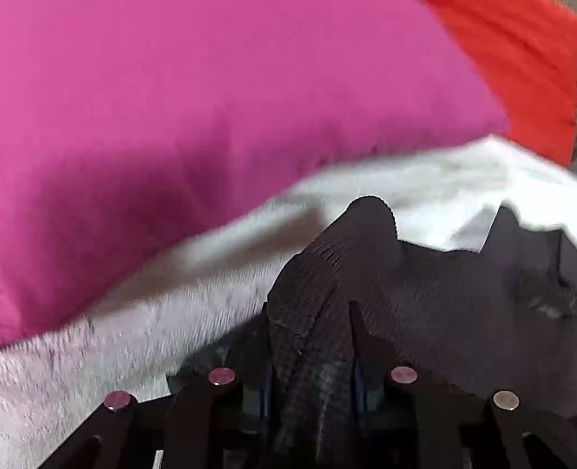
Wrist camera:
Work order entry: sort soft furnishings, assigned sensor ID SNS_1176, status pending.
What's the range from the camera to the large pillow @ (174, 81)?
Answer: ~13.7 cm
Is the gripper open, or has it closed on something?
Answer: It looks closed on a bunched-up piece of dark fabric.
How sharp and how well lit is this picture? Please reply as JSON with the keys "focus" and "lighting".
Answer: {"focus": "somewhat soft", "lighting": "adequate and fairly even"}
Is the point at (112, 96) or the point at (120, 366) the nearer one?
Answer: The point at (112, 96)
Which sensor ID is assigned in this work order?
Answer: SNS_1176
Judging by depth only, is the point at (42, 108) nearer to the viewer than the spot @ (511, 37)? (Y/N)
Answer: Y
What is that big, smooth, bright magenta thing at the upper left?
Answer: It looks like a pillow or cushion.
